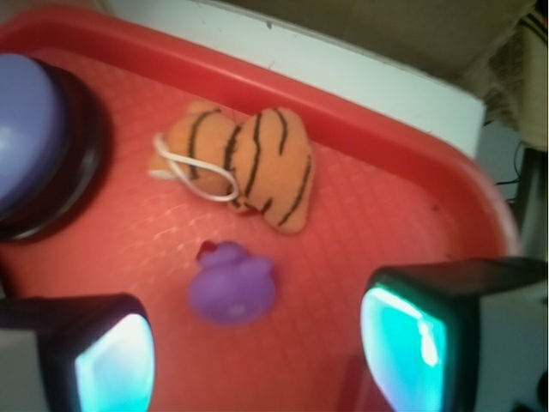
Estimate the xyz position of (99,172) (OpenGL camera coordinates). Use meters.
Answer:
(-0.074, 0.017, -0.128)

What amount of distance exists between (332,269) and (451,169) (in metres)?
0.067

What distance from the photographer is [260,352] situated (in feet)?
0.383

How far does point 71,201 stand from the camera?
11.5 cm

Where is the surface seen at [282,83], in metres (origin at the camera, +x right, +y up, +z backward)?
(0.009, 0.054, -0.119)

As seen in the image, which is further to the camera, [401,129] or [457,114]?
[457,114]

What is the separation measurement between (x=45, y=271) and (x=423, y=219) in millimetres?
173

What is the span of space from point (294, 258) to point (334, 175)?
0.140 ft

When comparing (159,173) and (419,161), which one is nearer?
(159,173)

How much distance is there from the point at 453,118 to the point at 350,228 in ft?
0.279

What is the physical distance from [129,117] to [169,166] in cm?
5.8

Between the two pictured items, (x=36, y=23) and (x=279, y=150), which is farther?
(x=36, y=23)

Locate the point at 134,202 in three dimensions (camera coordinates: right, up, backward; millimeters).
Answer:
(-57, 3, -126)

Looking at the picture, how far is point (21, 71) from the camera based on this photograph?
0.099 metres

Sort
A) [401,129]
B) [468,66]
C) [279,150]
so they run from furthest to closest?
[468,66]
[401,129]
[279,150]

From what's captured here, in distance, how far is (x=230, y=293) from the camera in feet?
0.311

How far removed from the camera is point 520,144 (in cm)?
13.8

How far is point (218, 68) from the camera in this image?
0.393 ft

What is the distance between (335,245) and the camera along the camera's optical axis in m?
0.125

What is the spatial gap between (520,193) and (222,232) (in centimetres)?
15.0

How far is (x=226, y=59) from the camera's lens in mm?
120

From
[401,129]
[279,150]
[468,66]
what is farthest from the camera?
[468,66]

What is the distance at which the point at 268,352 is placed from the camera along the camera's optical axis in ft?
0.384
